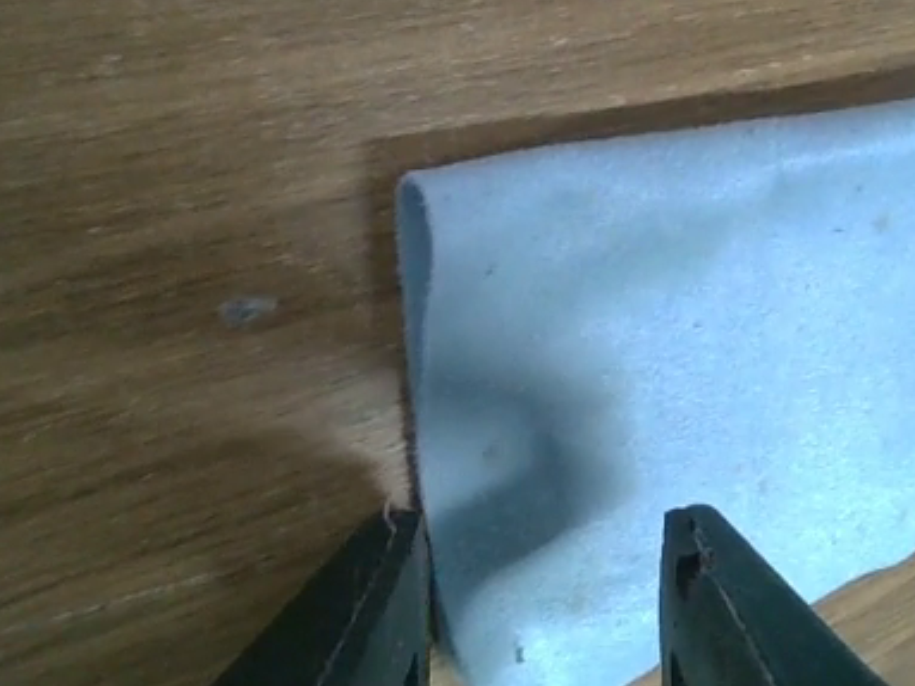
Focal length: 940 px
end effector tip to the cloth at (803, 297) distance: 44 mm.
